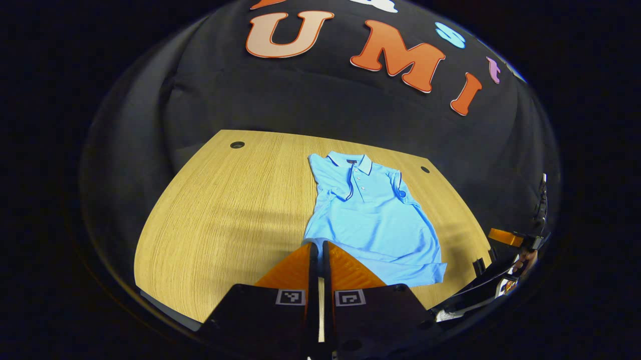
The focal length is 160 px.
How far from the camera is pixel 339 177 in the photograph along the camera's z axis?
0.479m

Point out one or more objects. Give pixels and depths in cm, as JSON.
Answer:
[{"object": "light blue polo shirt", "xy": [371, 215], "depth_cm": 38.3}, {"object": "wooden table", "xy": [225, 200], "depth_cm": 34.8}]

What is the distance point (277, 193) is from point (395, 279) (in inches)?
13.85

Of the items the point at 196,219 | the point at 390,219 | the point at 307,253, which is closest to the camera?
the point at 307,253

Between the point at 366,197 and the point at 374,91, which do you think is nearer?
the point at 366,197

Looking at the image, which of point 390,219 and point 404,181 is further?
point 404,181

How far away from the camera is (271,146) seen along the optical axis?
0.574 m

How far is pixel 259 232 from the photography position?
303 mm

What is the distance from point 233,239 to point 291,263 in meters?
0.241

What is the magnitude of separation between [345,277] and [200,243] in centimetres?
31.8

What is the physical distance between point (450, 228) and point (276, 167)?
62.6cm

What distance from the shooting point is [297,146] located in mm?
608

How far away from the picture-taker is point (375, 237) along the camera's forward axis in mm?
331

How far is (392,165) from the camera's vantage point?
631mm

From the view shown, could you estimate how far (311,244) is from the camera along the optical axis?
0.454ft

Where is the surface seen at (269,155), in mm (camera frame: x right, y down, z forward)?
(-177, -114, 527)

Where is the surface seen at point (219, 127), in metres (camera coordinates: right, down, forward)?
(-0.459, -0.293, 0.575)

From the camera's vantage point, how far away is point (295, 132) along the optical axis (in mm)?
660
